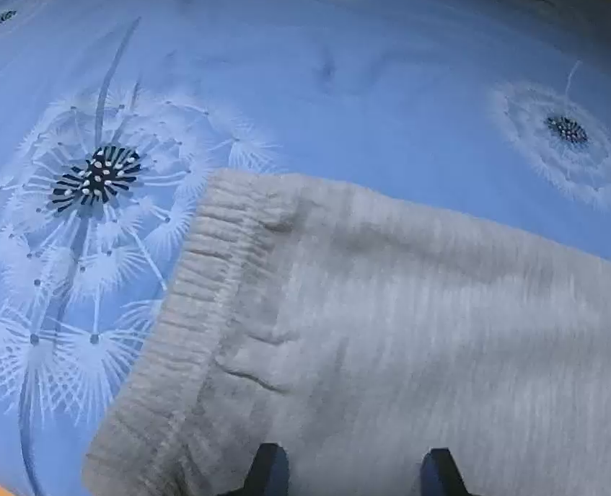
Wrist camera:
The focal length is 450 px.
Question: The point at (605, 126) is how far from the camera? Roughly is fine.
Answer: 297 mm

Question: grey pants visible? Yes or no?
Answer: yes

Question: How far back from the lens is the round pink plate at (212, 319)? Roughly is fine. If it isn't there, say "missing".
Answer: missing

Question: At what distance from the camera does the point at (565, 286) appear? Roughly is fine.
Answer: 162 mm

